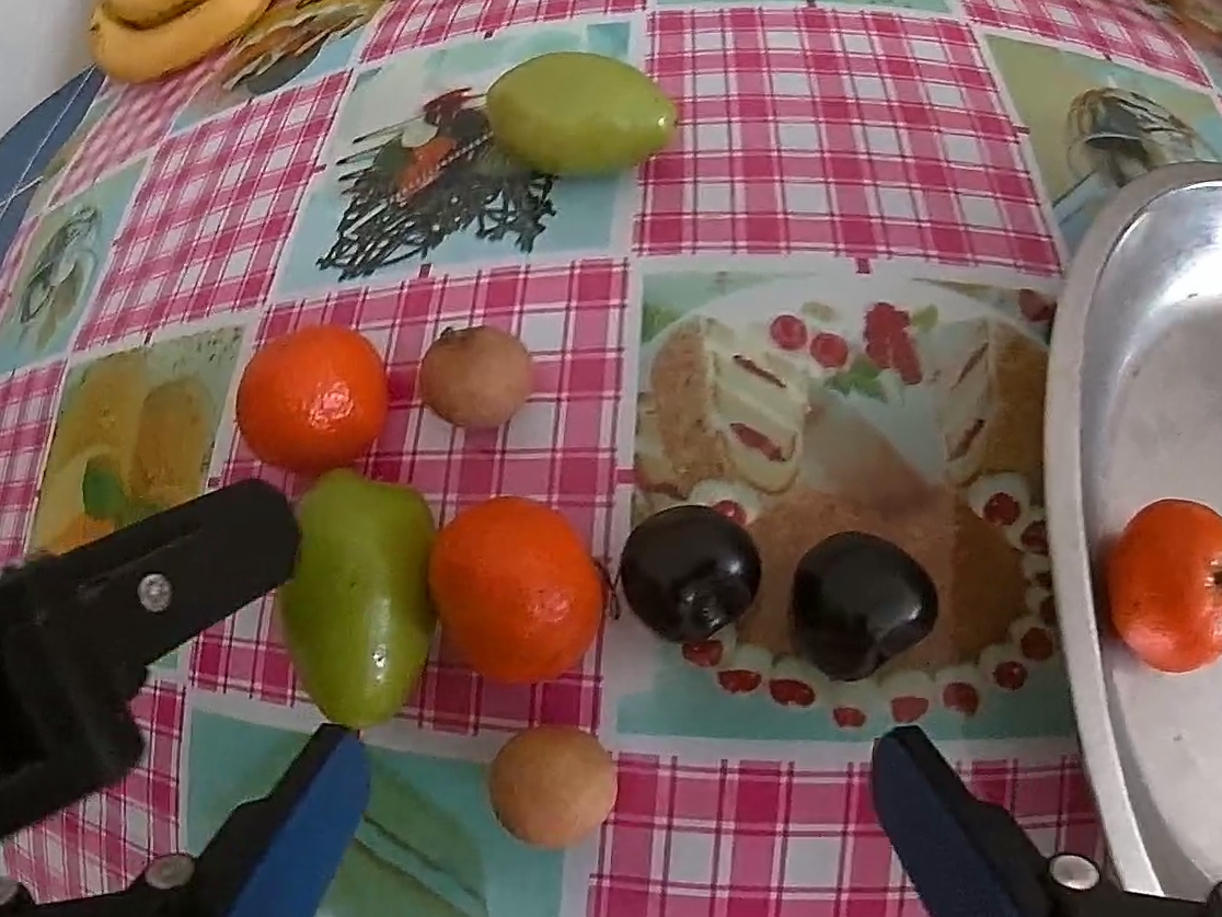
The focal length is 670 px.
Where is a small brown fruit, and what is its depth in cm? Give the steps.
Pixel: (552, 787)
Opposite edges: (487, 787), (617, 787)
Apparent size = 617 − 487 = 130 px
Real size ≈ 2.6 cm
Depth = focal length × real size / apparent size = 670 × 2.6 / 130 = 13.4 cm
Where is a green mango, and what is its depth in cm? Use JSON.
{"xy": [359, 594], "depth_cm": 12.7}
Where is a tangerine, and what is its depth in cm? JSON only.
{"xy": [1177, 600], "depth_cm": 10.1}
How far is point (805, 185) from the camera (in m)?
0.17
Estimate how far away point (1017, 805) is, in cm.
12.3
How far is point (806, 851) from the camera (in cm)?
13.0
